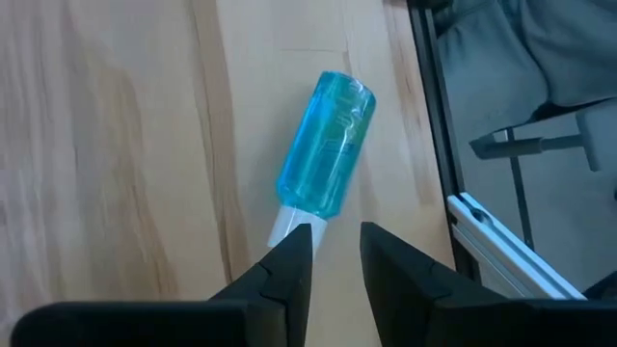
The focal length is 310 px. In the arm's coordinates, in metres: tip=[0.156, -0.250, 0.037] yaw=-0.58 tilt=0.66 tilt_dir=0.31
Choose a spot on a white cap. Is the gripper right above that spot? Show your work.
White cap: at (292, 217)
Spot straight below the gripper: (289, 228)
Error right in the picture ≈ -0.005 m
Error up in the picture ≈ 0.005 m
Picture right, in the arm's axes = (cos(yaw), sin(yaw)) = (cos(-0.58), sin(-0.58)) = (0.836, -0.548)
Picture up, in the arm's axes = (-sin(yaw), cos(yaw)) = (0.548, 0.836)
Move = error right × picture right + error up × picture up = -0.005 × (0.836, -0.548) + 0.005 × (0.548, 0.836) = (-0.001, 0.007) m
Goal = tip + move = (0.156, -0.250) + (-0.001, 0.007) = (0.155, -0.243) m
Length of the move = √((-0.001)² + 0.007²) = 0.007 m
Lined up (within 0.02 m)? 0.007 < 0.02, so yes
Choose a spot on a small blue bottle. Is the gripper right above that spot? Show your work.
Small blue bottle: at (324, 152)
Spot straight below the gripper: (289, 228)
Error right in the picture ≈ 0.009 m
Error up in the picture ≈ 0.034 m
Picture right, in the arm's axes = (cos(yaw), sin(yaw)) = (cos(-0.58), sin(-0.58)) = (0.836, -0.548)
Picture up, in the arm's axes = (-sin(yaw), cos(yaw)) = (0.548, 0.836)
Move = error right × picture right + error up × picture up = 0.009 × (0.836, -0.548) + 0.034 × (0.548, 0.836) = (0.026, 0.023) m
Goal = tip + move = (0.156, -0.250) + (0.026, 0.023) = (0.182, -0.227) m
Length of the move = √(0.026² + 0.023²) = 0.035 m
Lined up (within 0.02 m)? 0.035 ≥ 0.02, so no
